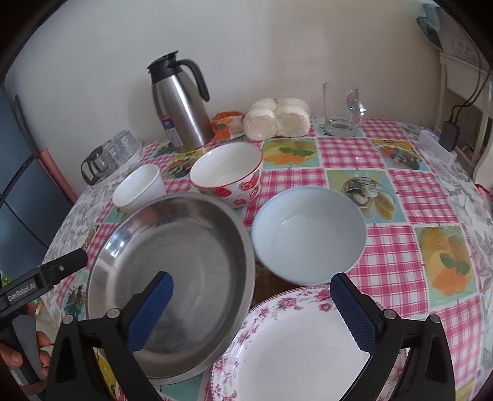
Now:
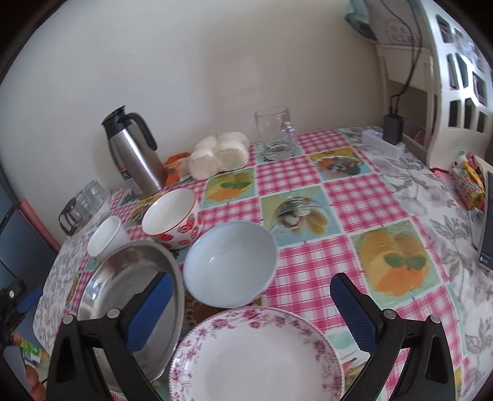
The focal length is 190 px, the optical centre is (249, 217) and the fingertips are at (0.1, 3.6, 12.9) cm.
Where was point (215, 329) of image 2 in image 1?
[279, 309]
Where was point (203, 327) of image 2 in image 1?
[266, 306]
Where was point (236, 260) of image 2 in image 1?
[313, 229]
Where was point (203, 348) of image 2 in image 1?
[258, 332]
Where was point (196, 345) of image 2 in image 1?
[251, 327]
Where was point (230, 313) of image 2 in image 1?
[304, 291]
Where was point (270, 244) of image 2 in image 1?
[358, 218]
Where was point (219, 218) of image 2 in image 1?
[279, 183]
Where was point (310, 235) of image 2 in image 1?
[378, 218]
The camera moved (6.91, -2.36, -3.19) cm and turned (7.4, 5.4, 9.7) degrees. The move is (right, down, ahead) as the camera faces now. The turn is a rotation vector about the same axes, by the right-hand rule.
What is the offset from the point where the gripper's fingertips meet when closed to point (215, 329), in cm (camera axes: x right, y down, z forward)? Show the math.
Match in image 1: (279, 309)
Lens distortion: too large to triangulate
Depth: about 18.9 cm
Right of the camera: about -3.9 cm
Down from the camera: about 12.9 cm
Offset = (right, down, depth) - fingertips = (-3.9, 12.9, 18.9) - (0.1, 3.6, 12.9) = (-4.0, 9.3, 6.0) cm
Between the fingers? no
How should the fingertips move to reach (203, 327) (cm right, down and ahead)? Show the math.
Match in image 1: (266, 306)
Lens distortion: too large to triangulate
Depth: about 18.4 cm
Right of the camera: about -5.3 cm
Down from the camera: about 12.4 cm
Offset = (right, down, depth) - fingertips = (-5.3, 12.4, 18.4) - (0.1, 3.6, 12.9) = (-5.4, 8.8, 5.5) cm
Between the fingers? no
